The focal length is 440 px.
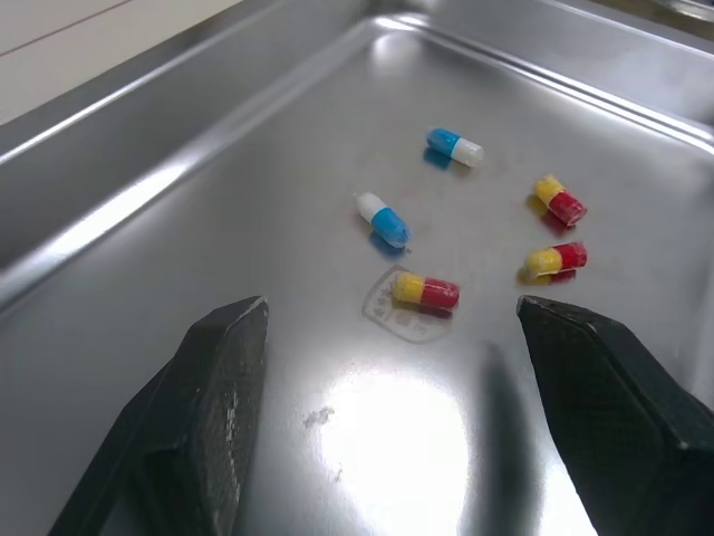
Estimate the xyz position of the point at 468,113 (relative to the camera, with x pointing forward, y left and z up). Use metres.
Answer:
(0.172, -0.043, 0.061)

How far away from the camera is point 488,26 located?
0.194 m

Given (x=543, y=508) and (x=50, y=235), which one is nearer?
(x=543, y=508)

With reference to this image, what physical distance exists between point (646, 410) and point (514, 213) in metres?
0.091

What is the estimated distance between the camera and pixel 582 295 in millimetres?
126

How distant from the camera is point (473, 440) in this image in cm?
10.0

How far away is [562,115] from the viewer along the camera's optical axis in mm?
176

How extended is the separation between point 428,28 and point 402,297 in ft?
0.483

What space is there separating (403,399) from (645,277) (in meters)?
0.085

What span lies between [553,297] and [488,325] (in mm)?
23

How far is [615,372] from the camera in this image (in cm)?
6.7

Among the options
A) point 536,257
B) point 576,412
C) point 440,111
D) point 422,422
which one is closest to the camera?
point 576,412

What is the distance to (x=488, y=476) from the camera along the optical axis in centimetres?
9.6

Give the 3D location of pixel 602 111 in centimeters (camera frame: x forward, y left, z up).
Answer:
(18.0, -10.1, 6.5)

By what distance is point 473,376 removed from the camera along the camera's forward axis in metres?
0.109

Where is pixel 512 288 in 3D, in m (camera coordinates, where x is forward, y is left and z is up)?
(0.126, -0.044, -0.006)

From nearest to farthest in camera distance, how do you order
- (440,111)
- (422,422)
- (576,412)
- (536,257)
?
1. (576,412)
2. (422,422)
3. (536,257)
4. (440,111)

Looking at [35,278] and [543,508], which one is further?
[35,278]

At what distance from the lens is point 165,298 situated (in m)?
0.115

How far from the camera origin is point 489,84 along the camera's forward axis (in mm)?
185

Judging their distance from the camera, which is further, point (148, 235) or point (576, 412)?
point (148, 235)

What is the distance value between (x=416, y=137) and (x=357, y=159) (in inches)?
1.00
